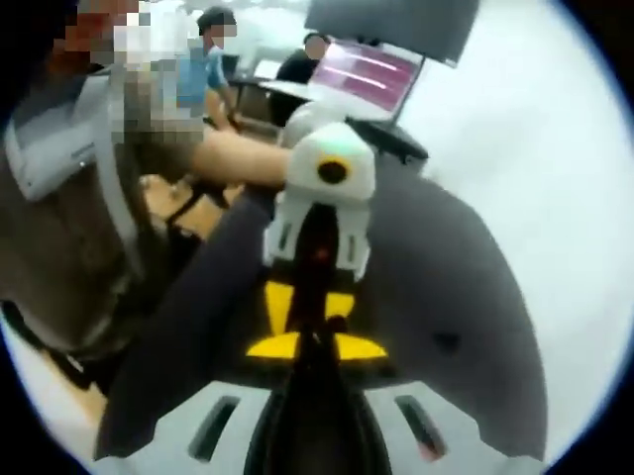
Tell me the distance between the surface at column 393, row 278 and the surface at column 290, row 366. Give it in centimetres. approx. 19.7 centimetres
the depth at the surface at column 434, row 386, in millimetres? approx. 147 millimetres
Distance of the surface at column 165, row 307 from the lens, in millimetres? approx. 136 millimetres
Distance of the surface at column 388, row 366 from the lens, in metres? approx. 0.071 metres
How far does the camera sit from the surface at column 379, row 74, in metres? approx. 0.525 metres
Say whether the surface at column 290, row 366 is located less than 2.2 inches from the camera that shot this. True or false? false
